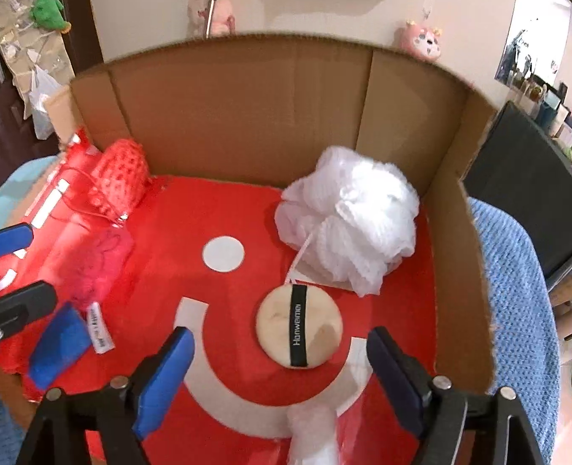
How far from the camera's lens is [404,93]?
0.445 ft

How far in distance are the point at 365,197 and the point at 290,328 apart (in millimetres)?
87

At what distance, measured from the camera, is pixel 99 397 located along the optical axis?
0.05 metres

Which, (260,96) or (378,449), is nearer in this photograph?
(378,449)

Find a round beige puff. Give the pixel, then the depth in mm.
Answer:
(299, 332), 142 mm

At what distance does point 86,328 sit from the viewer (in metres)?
0.14

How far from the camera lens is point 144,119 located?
19.1cm

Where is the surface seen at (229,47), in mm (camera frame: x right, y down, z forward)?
(-36, -124, 136)

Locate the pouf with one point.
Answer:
(349,222)

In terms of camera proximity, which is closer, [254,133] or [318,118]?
[318,118]

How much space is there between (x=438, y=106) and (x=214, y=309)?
202mm

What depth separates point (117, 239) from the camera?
165 millimetres

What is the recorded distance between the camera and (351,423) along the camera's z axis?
11.8cm

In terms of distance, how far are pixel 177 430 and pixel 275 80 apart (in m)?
0.23

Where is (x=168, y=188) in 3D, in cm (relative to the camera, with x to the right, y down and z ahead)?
(-11.3, -4.5, 23.2)

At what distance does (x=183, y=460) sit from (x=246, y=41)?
26.1 cm

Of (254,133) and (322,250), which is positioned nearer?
(322,250)

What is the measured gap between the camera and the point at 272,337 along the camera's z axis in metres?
0.14

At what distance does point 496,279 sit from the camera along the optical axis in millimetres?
181
